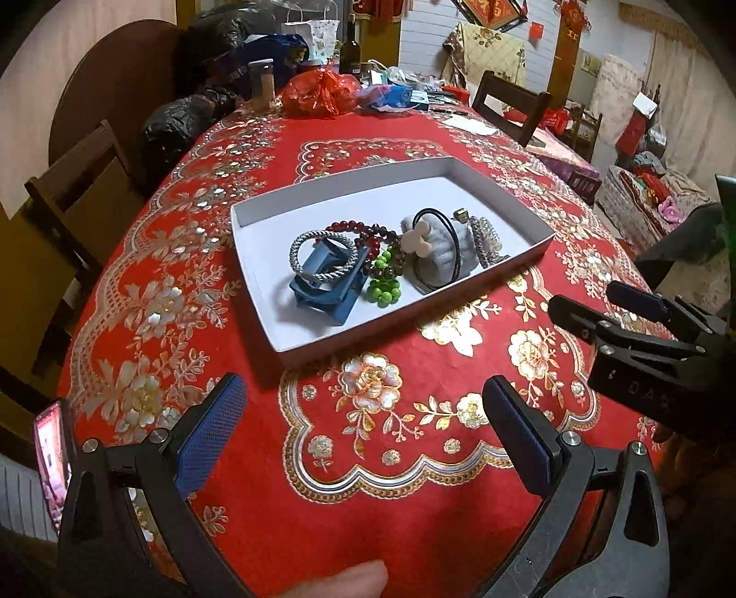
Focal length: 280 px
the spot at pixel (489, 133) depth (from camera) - 25in
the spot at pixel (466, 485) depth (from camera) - 6in
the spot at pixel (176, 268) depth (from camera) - 11in
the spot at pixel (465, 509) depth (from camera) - 6in
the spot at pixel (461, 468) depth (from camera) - 7in
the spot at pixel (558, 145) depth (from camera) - 68in
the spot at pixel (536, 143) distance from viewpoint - 63in
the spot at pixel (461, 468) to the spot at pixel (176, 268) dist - 14in
